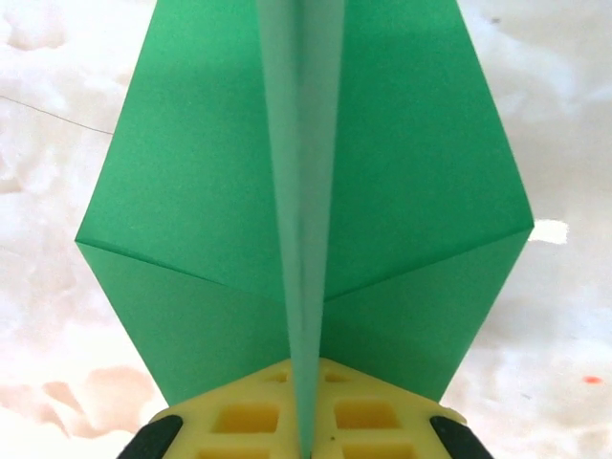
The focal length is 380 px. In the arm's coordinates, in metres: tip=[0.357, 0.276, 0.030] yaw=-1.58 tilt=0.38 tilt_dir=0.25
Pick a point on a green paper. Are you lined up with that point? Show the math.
Green paper: pixel (211, 238)
Where the gripper would land: (315, 342)
Offset right in the picture ≈ -0.022 m
Offset up in the picture ≈ 0.035 m
Picture right, in the arm's axes = (cos(yaw), sin(yaw)) = (cos(-1.58), sin(-1.58)) = (-0.009, -1.000)
Picture up, in the arm's axes = (-sin(yaw), cos(yaw)) = (1.000, -0.009)
Move = offset right × picture right + offset up × picture up = -0.022 × (-0.009, -1.000) + 0.035 × (1.000, -0.009) = (0.035, 0.022) m
Target = tip + move = (0.357, 0.276) + (0.035, 0.022) = (0.392, 0.298) m
Distance to move = √(0.035² + 0.022²) = 0.041 m
Lined up (within 0.02 m)? 0.041 ≥ 0.02, so no
